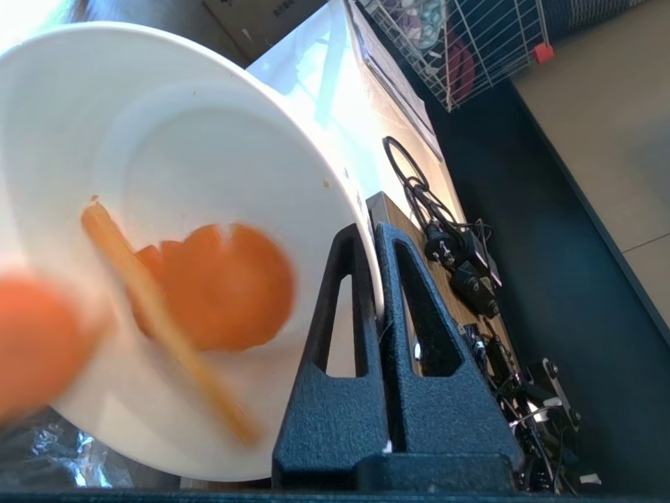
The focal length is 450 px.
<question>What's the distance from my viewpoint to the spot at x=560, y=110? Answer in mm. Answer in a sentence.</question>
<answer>The distance between the lens and the spot at x=560, y=110 is 884 millimeters.</answer>
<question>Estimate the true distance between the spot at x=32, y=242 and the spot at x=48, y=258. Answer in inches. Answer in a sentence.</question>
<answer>The Euclidean distance from the spot at x=32, y=242 to the spot at x=48, y=258 measures 0.3 inches.</answer>
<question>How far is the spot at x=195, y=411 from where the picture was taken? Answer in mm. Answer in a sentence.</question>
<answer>Seen from the camera, the spot at x=195, y=411 lies at a depth of 159 millimeters.</answer>
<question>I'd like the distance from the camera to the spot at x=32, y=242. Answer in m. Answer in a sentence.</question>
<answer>In camera coordinates, the spot at x=32, y=242 has a depth of 0.143 meters.</answer>
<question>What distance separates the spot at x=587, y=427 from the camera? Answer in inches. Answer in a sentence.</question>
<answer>The z-distance from the camera to the spot at x=587, y=427 is 26.0 inches.</answer>
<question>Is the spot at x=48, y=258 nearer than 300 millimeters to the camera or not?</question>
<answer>yes</answer>
